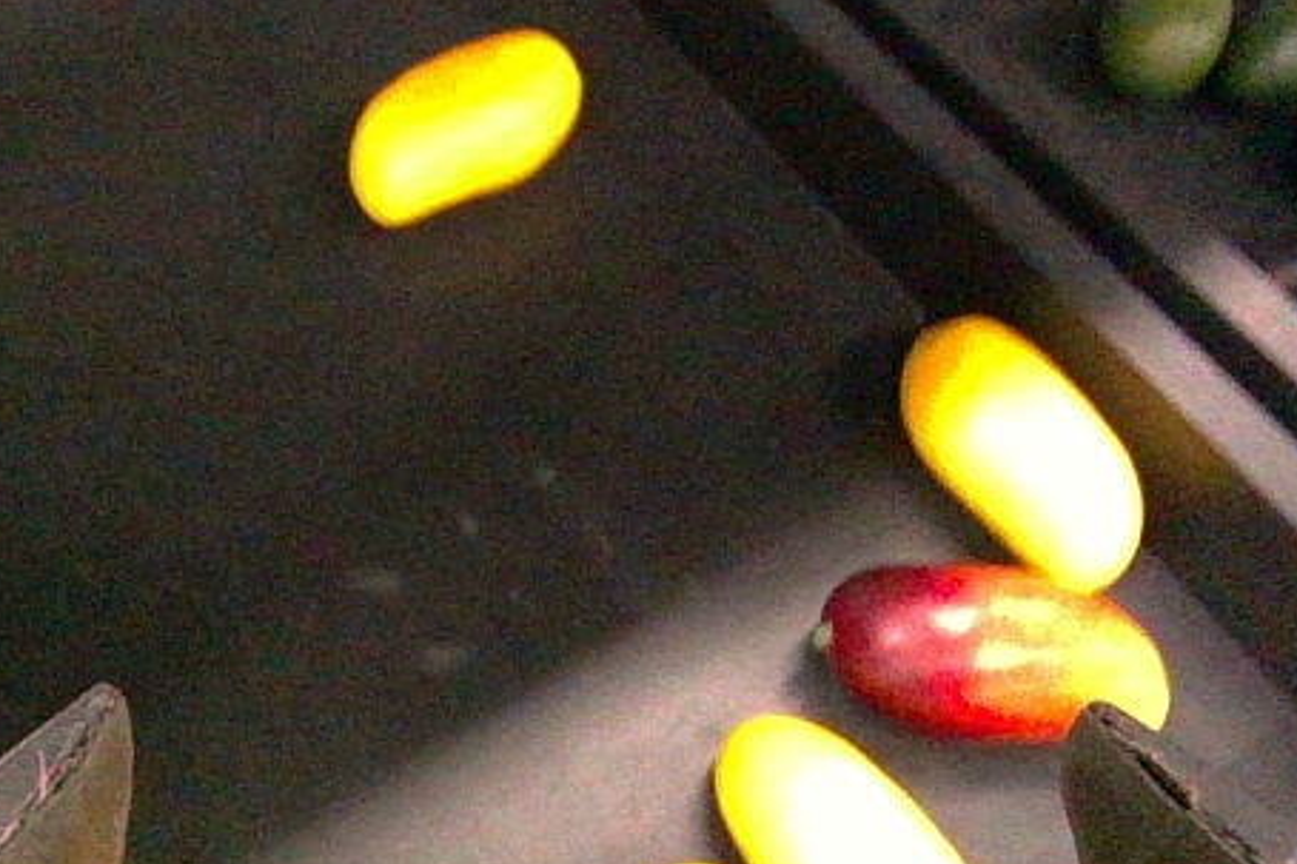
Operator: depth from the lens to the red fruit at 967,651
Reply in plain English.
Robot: The range from the camera to the red fruit at 967,651 is 39.8 centimeters.
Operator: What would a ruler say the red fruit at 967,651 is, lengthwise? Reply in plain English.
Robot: The longest measurement of the red fruit at 967,651 is around 11.9 centimeters.
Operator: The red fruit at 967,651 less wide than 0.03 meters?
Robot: no
